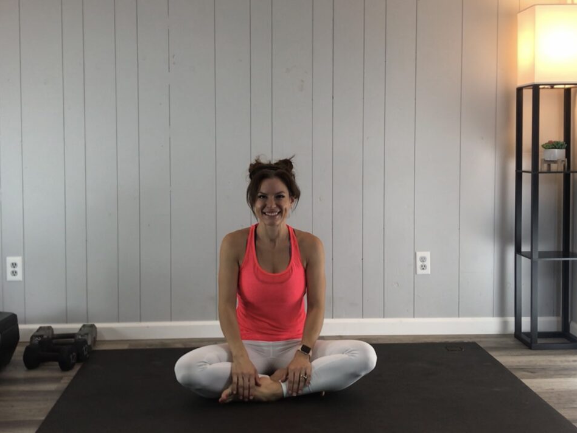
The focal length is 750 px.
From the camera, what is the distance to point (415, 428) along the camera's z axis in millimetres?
2410

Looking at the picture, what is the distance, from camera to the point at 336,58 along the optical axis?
147 inches

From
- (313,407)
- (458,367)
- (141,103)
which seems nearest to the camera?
(313,407)

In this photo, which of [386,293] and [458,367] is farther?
[386,293]

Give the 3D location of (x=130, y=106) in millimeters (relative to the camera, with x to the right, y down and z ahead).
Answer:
(-776, -541, 3684)

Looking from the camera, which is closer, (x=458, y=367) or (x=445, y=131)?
(x=458, y=367)

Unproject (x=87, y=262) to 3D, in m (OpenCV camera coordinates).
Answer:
(-1.00, 0.23, 3.74)

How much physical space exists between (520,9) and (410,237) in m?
1.27

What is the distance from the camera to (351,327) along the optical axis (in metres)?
3.83

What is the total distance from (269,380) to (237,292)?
381mm

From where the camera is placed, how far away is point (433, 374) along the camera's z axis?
9.84 ft

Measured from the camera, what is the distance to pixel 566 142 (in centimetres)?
376

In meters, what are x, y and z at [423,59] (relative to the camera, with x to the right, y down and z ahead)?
(0.68, -0.78, 3.78)

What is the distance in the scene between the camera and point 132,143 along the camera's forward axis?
3.70 meters

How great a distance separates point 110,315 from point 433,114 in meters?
1.91

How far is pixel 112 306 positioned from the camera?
12.3 ft

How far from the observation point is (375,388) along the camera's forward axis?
2812 mm

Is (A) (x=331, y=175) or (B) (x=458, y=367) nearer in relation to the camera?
(B) (x=458, y=367)

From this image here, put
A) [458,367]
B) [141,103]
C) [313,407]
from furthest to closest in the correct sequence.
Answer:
1. [141,103]
2. [458,367]
3. [313,407]

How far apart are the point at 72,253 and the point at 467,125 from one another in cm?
209

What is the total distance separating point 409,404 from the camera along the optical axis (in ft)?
8.66

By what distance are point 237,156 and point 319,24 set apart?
766mm

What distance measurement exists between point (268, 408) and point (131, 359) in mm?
944
